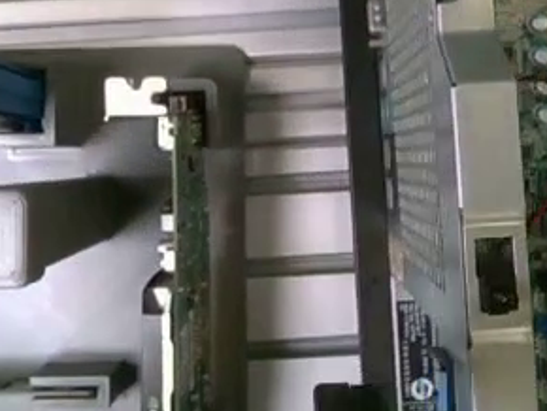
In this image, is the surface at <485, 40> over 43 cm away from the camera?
nope
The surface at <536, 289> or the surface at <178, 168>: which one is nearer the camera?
the surface at <178, 168>
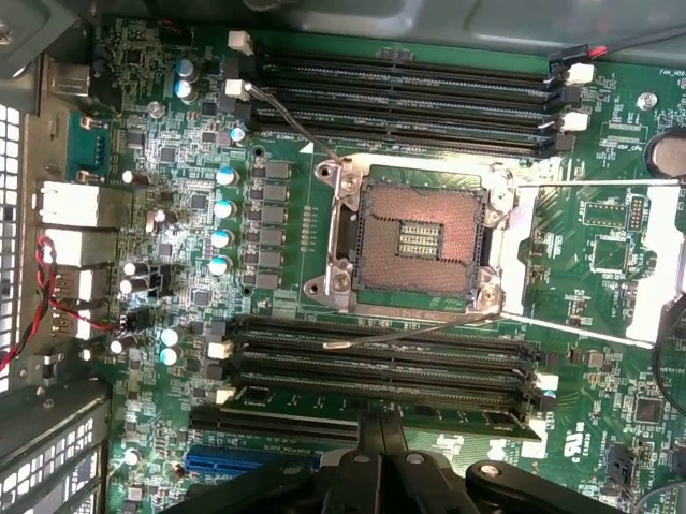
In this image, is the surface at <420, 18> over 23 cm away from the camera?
nope
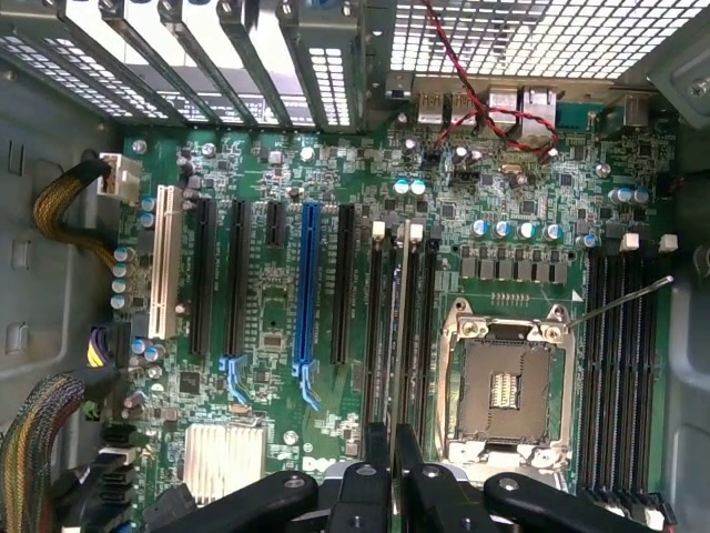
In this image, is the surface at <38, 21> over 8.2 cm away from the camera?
yep
